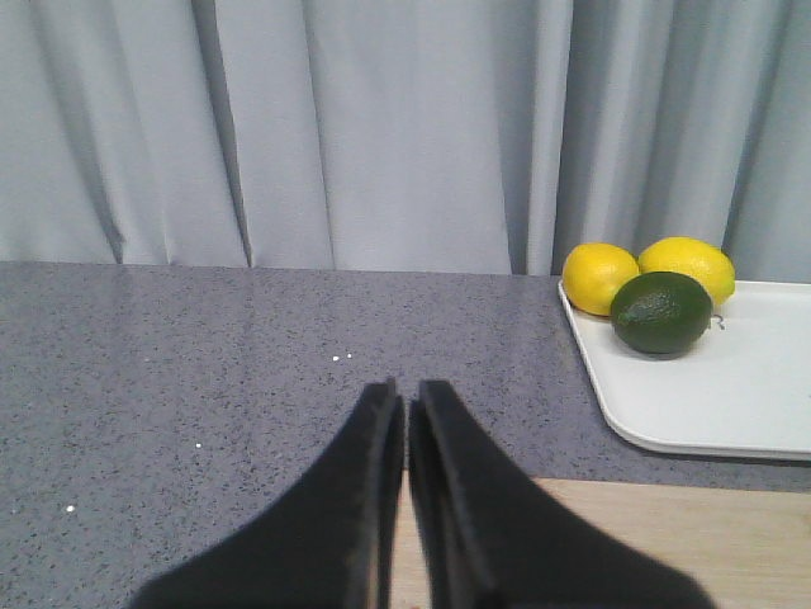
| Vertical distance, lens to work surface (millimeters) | 264 |
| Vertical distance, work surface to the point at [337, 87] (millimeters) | 188 |
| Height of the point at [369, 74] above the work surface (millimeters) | 200 |
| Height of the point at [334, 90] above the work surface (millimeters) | 185 |
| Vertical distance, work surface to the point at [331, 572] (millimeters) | 214 |
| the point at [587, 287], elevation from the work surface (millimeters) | 35 |
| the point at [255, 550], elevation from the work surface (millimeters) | 212 |
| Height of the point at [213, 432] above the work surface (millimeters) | 0 |
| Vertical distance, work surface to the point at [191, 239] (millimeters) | 32 |
